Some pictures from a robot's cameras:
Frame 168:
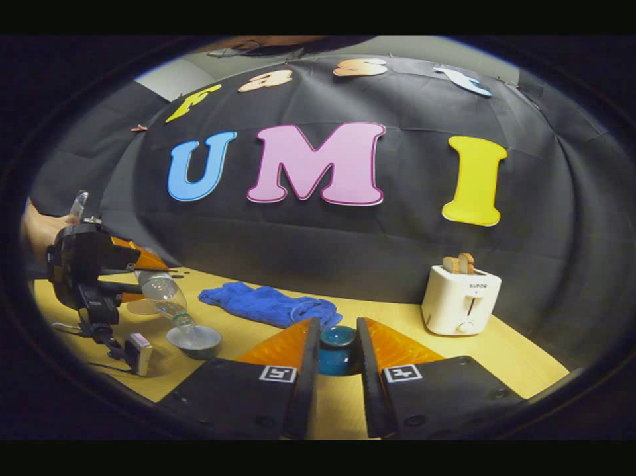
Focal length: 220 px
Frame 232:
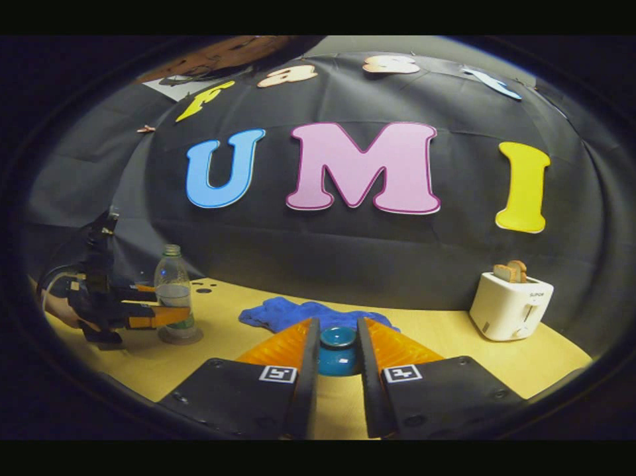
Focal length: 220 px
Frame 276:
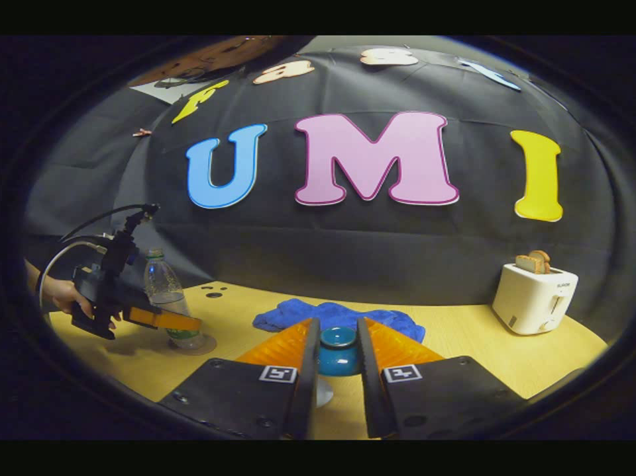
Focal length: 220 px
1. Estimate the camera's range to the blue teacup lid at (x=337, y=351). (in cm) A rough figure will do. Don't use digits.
eleven centimetres
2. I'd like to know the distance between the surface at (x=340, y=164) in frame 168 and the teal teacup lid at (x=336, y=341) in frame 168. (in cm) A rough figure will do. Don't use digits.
fifty-one centimetres
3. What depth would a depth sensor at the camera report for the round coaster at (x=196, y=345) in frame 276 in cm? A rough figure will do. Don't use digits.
twenty-nine centimetres
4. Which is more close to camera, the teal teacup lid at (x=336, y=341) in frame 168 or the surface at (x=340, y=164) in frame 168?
the teal teacup lid at (x=336, y=341) in frame 168
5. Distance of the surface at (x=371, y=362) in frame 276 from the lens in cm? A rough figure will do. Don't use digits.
eight centimetres
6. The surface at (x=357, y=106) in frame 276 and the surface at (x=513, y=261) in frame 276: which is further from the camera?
the surface at (x=357, y=106) in frame 276
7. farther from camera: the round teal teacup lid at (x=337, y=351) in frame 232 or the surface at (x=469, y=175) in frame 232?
the surface at (x=469, y=175) in frame 232
